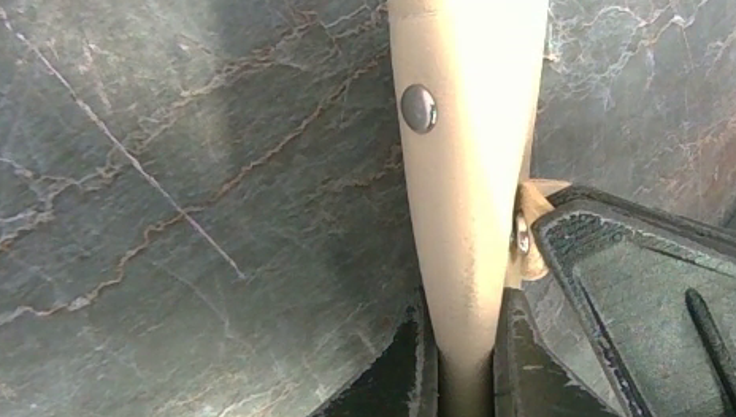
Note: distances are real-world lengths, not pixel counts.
Query: The point at column 419, row 27 to the point at column 187, row 257, how far?
Result: Around 2.4in
Query: The point at column 449, row 167 to the point at column 165, row 2, how far?
Result: Around 2.0in
Query: The point at column 251, row 302 to the point at column 292, row 143, how far?
Result: Around 1.3in
Query: What is the depth value of the point at column 251, row 302?
Result: Around 5.5in
Query: which is deeper the point at column 292, row 143 or the point at column 449, row 167
Result: The point at column 292, row 143
Query: I need to know which is nearer the camera, the point at column 299, row 406 or the point at column 165, row 2.
Result: The point at column 165, row 2
